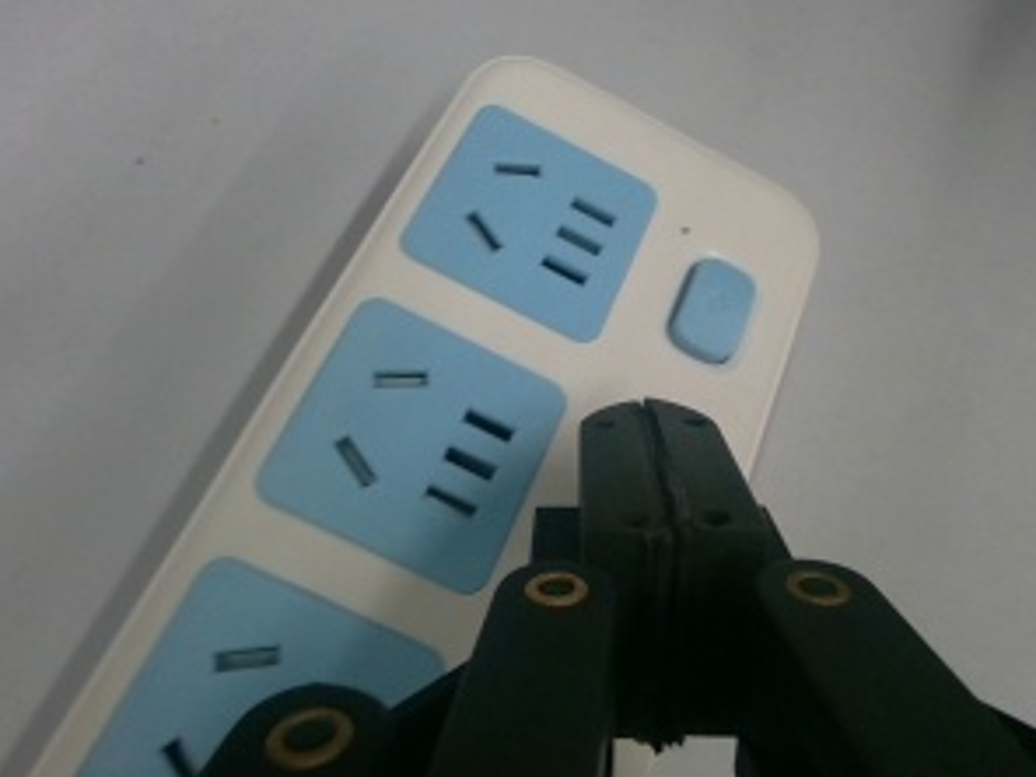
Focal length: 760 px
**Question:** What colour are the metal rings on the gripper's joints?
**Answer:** The rings are a brassy gold colour.

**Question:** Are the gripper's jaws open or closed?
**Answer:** The gripper's jaws are closed together.

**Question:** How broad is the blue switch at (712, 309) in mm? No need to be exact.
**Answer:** 13 mm

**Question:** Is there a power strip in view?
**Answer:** Yes, there is a power strip.

